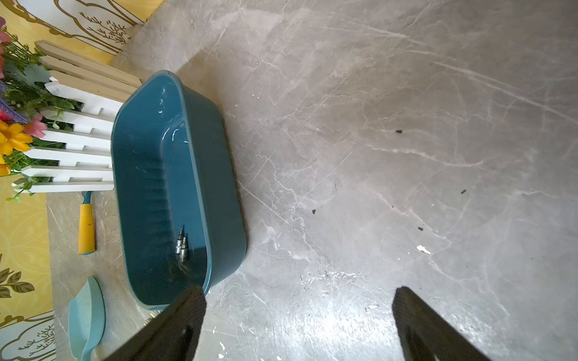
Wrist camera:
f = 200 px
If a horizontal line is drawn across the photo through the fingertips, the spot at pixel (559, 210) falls above it.
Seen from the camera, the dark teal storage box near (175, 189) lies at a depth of 31.5 cm.
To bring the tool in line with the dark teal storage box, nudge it left.
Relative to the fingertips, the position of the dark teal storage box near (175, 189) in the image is higher.
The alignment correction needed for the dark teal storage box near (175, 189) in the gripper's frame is 18.7 cm to the left and 6.5 cm down.
